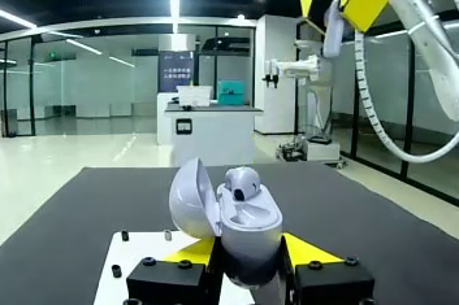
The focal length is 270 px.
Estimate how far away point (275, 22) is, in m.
4.648
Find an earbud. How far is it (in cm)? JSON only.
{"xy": [242, 178], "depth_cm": 11.8}
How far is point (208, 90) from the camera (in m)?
2.743
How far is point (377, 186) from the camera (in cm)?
238.7
